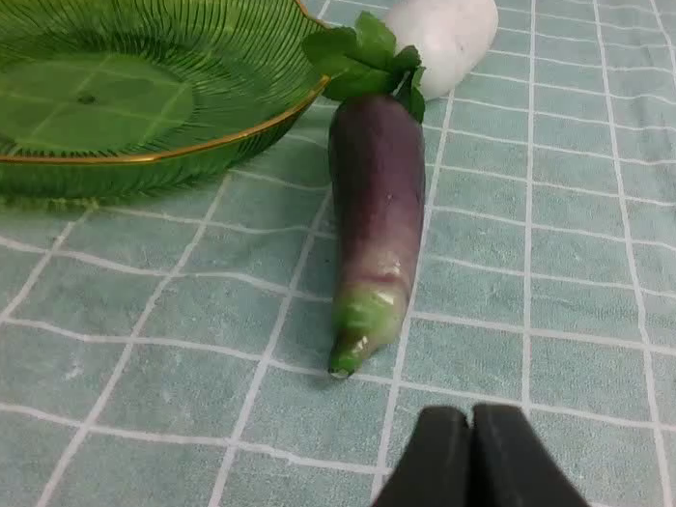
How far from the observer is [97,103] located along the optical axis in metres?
0.471

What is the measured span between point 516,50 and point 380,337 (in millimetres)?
316

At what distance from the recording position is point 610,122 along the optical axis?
1.639 ft

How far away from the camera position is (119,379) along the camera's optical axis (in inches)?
12.48

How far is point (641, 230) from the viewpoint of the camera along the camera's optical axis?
41.2 centimetres

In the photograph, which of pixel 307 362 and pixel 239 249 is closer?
pixel 307 362

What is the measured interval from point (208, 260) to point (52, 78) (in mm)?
180

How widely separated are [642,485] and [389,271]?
0.118 m

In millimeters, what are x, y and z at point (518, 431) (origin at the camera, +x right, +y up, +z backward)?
(22, -22, -104)

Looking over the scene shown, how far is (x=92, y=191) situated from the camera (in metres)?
0.378

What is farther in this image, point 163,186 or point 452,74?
point 452,74

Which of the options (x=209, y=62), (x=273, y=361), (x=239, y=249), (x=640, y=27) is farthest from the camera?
(x=640, y=27)

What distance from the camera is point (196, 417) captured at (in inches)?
11.94

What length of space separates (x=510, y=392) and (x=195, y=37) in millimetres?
309

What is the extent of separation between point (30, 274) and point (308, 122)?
0.172m

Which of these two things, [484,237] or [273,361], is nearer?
[273,361]

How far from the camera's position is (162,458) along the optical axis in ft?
0.955

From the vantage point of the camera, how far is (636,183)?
44.7cm

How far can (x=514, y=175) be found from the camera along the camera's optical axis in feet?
1.461

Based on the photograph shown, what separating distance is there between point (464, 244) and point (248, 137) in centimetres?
10.6

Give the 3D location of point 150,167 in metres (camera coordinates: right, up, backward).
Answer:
(-0.076, 0.035, -0.371)

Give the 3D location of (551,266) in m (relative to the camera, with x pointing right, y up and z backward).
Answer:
(0.096, -0.006, -0.385)

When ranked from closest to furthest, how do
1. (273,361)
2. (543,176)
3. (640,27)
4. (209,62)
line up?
(273,361), (543,176), (209,62), (640,27)
